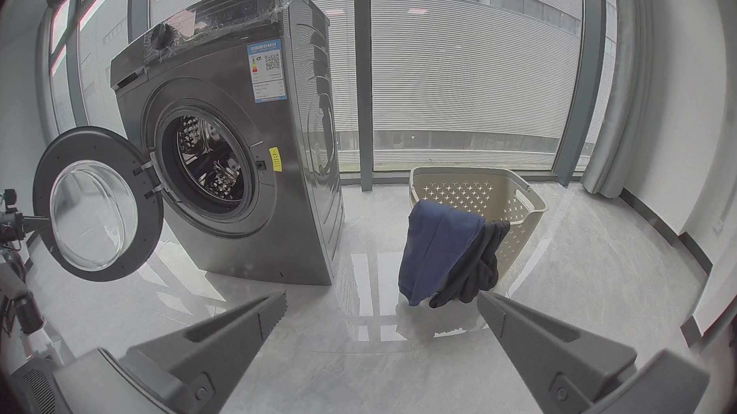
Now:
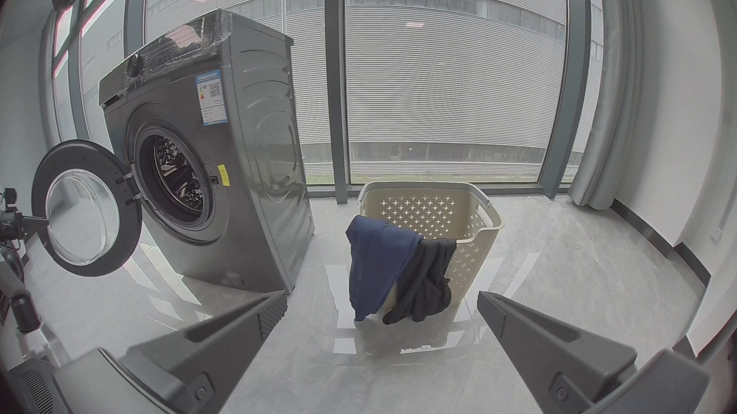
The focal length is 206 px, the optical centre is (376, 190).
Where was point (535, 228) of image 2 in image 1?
[553, 214]
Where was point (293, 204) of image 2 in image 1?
[331, 191]
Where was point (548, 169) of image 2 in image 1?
[562, 158]
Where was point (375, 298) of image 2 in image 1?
[435, 282]
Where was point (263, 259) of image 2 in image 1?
[309, 249]
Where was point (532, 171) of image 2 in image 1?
[544, 160]
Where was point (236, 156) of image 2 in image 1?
[293, 138]
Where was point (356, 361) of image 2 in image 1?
[409, 347]
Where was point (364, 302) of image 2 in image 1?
[424, 286]
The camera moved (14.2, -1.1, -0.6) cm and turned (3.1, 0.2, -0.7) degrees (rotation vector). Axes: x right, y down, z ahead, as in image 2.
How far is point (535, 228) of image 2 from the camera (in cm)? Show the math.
In image 1: (553, 214)
Lens distortion: too large to triangulate
Depth ~ 96.4 cm
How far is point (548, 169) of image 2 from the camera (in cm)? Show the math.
In image 1: (562, 158)
Lens distortion: too large to triangulate
Depth ~ 124.2 cm
